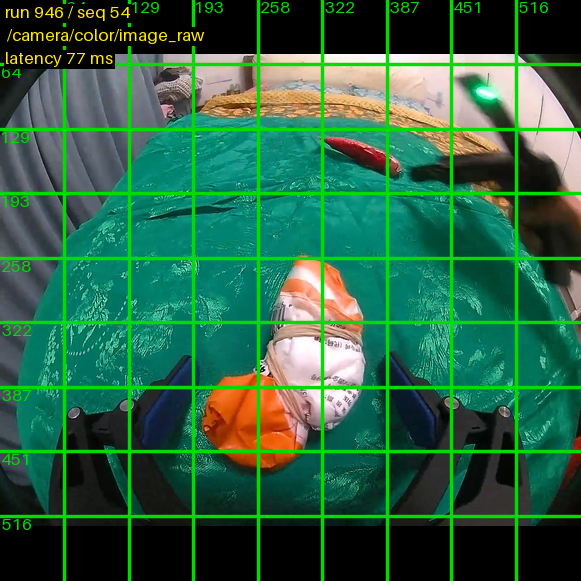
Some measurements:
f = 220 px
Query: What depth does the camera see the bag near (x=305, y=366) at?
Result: ~3.2 inches.
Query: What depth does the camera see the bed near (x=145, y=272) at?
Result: ~5.9 inches.
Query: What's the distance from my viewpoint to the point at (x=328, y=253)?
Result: ~6.2 inches.
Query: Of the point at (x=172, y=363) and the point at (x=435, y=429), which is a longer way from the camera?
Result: The point at (x=172, y=363).
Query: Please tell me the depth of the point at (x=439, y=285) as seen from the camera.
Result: ~5.5 inches.
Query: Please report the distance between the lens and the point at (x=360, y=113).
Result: ~21.9 inches.
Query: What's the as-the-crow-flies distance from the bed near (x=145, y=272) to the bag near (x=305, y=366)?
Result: ~5.8 inches.
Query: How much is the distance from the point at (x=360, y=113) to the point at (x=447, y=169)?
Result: ~27.7 inches.
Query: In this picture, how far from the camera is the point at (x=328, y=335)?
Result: ~3.4 inches.
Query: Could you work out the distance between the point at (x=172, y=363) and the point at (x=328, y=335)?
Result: ~3.5 inches.
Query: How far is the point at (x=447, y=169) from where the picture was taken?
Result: ~5.0 inches.
